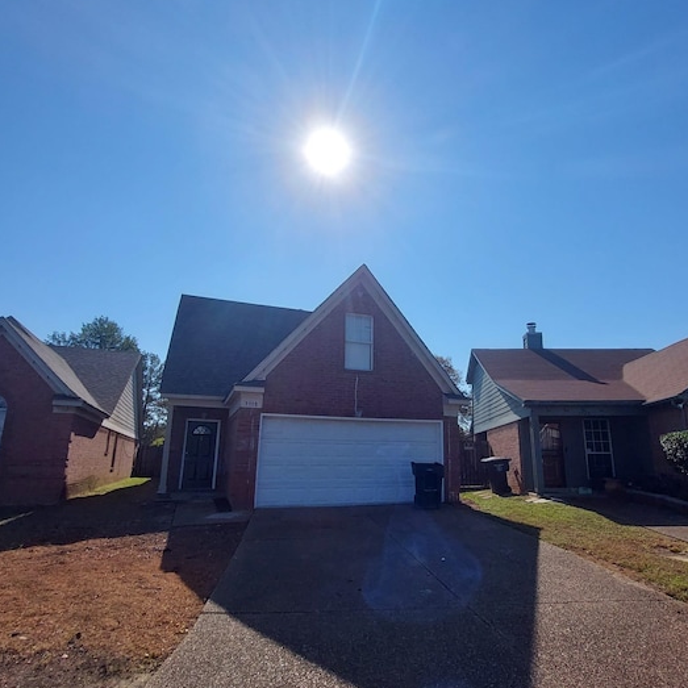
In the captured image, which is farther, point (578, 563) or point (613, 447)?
point (613, 447)

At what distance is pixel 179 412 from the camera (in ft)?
51.1

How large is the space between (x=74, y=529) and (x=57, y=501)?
489 centimetres

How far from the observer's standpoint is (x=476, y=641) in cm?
395

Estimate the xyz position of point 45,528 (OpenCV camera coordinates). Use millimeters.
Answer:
(-6204, 3872, 10006)

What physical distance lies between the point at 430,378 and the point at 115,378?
15447 millimetres

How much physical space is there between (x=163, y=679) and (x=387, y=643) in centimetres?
178

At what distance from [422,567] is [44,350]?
15.8 meters

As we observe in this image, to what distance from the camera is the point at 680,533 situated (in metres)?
8.93

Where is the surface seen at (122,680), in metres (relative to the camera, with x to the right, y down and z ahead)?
(-1.61, 2.47, 3.45)

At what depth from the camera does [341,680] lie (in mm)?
3353

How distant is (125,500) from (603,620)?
13969mm

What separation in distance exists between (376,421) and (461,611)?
8098 millimetres

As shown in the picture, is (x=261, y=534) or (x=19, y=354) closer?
(x=261, y=534)

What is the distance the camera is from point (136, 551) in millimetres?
7692

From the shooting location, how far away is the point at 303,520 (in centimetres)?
992

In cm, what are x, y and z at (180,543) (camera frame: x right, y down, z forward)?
(-282, 350, 818)

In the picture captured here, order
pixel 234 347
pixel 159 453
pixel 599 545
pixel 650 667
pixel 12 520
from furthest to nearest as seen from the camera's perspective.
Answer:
pixel 159 453, pixel 234 347, pixel 12 520, pixel 599 545, pixel 650 667

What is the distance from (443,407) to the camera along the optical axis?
13.2 meters

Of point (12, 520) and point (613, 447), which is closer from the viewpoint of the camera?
point (12, 520)

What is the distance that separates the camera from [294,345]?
41.3 feet

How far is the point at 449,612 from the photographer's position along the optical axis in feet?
15.3

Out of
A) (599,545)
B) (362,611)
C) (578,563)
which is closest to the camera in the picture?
(362,611)
